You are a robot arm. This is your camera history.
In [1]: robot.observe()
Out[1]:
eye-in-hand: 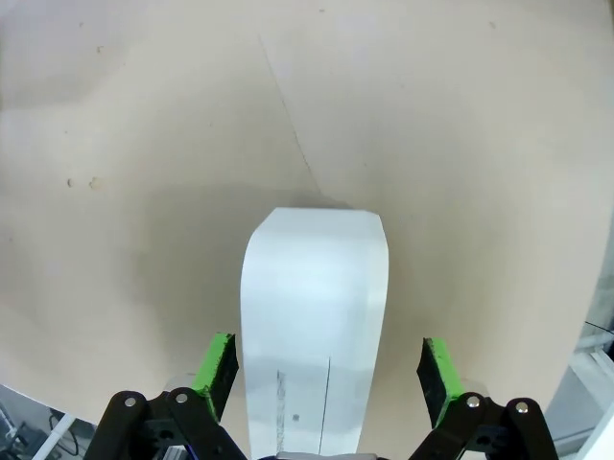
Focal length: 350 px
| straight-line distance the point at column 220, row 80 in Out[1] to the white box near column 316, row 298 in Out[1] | 116 mm |
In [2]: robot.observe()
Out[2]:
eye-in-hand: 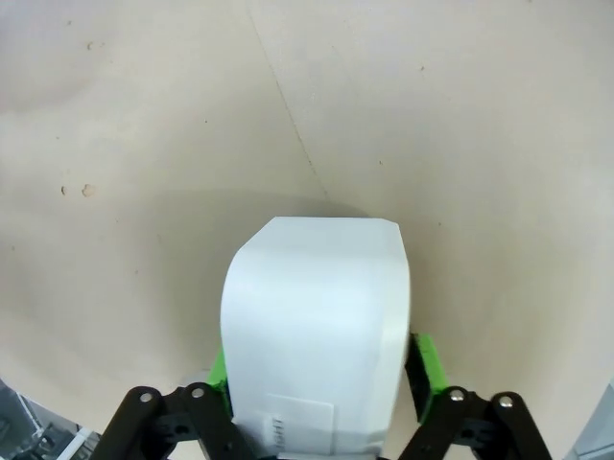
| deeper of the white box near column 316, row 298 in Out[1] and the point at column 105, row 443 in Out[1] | the white box near column 316, row 298 in Out[1] |
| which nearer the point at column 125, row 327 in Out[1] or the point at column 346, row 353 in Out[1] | the point at column 346, row 353 in Out[1] |
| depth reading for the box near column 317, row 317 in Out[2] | 78 mm |
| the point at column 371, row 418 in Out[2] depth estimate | 83 mm |
